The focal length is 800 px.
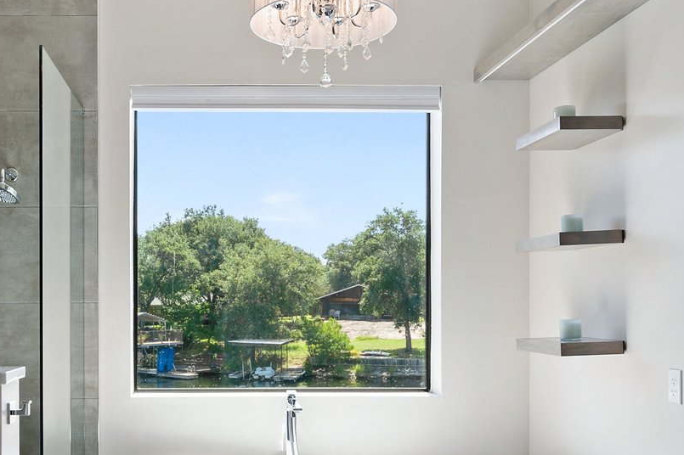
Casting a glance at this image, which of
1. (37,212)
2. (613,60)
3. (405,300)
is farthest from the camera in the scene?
(405,300)

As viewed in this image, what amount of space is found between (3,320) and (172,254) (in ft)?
5.06

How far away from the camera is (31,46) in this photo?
2.81 m

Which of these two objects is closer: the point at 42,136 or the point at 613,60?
the point at 42,136

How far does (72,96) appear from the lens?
347 cm

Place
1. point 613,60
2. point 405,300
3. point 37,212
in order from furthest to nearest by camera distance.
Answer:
point 405,300
point 613,60
point 37,212

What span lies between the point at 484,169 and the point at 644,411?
4.69 feet

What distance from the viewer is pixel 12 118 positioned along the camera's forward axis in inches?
96.7

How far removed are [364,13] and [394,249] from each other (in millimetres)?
1515

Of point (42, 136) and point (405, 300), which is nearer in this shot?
point (42, 136)

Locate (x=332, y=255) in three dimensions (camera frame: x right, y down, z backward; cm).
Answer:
(-7, 15, -398)

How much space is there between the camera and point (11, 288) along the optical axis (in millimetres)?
2390

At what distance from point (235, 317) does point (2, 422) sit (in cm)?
217

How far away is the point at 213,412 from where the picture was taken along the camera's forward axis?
11.9 ft

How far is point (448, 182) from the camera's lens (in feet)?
12.9

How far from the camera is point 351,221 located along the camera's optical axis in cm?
400

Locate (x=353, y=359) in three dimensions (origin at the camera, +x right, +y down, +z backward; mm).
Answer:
(42, 655, -3918)

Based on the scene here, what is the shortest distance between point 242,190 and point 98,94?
2.65 ft

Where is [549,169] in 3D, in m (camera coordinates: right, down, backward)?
(0.89, -0.24, -3.80)

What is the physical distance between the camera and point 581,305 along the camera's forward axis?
3.45 metres

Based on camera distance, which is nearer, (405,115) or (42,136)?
(42,136)

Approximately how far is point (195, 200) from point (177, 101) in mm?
473

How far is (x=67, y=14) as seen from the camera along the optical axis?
146 inches
